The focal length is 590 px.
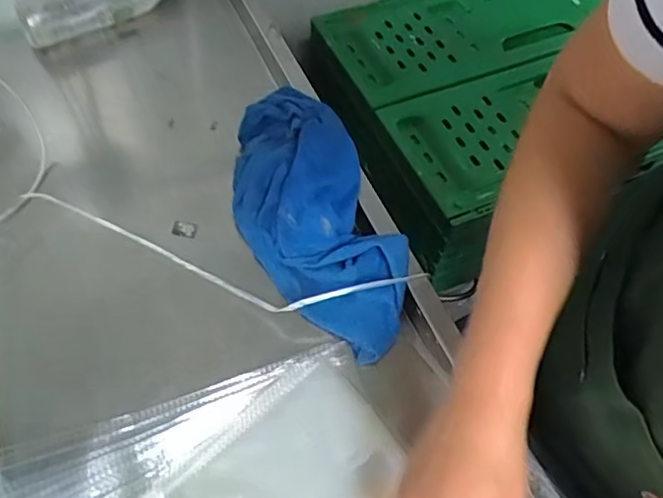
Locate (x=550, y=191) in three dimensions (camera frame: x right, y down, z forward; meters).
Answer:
(0.139, -0.036, 0.371)

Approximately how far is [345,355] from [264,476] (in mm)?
126

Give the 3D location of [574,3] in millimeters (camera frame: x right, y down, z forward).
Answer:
(381, -385, 918)

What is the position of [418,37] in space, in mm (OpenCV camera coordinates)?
(126, -306, 847)

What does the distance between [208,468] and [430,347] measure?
217 mm

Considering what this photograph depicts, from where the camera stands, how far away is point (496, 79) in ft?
2.636

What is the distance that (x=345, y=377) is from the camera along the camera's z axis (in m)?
0.527

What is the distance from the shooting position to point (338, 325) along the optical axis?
0.538 m

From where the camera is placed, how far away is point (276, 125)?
1.992 feet

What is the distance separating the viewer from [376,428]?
1.648ft

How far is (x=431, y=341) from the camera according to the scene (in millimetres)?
533

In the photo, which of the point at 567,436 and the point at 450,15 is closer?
the point at 567,436

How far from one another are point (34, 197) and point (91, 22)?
0.306m

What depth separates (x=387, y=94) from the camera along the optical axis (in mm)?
772

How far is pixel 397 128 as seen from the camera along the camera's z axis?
746mm

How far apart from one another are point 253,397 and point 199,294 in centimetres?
12.3

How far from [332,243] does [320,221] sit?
2.5 centimetres

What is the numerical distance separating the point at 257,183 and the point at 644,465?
1.332 feet

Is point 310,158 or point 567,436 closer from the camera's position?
point 567,436

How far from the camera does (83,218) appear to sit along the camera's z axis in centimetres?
58.6

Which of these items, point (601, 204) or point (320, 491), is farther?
point (320, 491)

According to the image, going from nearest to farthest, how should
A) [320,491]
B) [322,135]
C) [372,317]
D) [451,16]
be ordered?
[320,491] < [372,317] < [322,135] < [451,16]

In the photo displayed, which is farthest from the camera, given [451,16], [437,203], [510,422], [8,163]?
[451,16]
